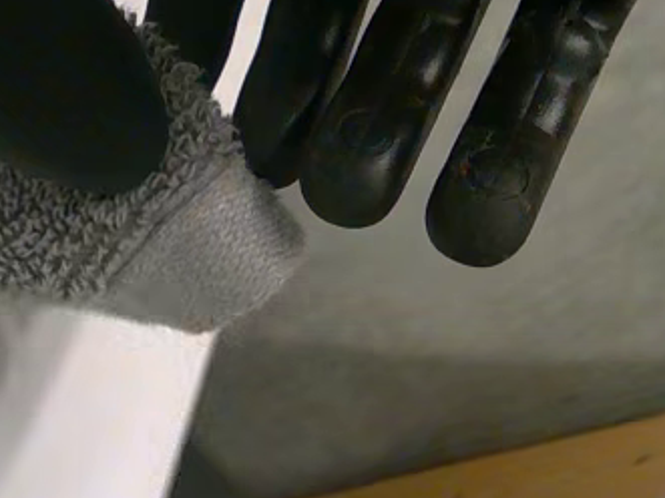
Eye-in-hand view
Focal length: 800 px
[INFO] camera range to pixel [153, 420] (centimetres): 32
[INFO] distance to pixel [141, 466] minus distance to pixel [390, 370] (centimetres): -64
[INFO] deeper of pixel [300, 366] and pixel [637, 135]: pixel [300, 366]
